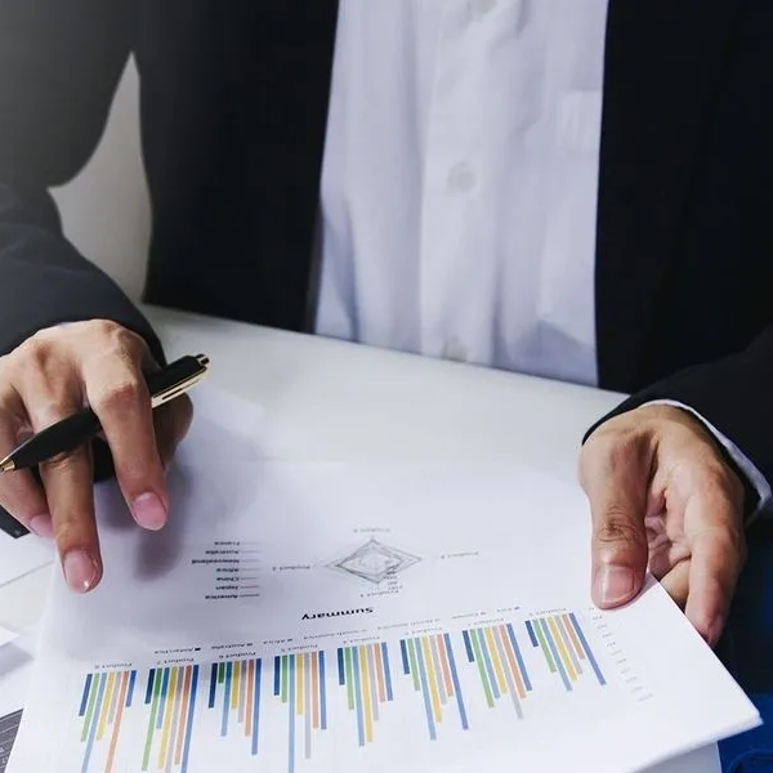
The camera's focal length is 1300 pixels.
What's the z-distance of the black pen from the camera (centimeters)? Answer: roughly 47.0 cm
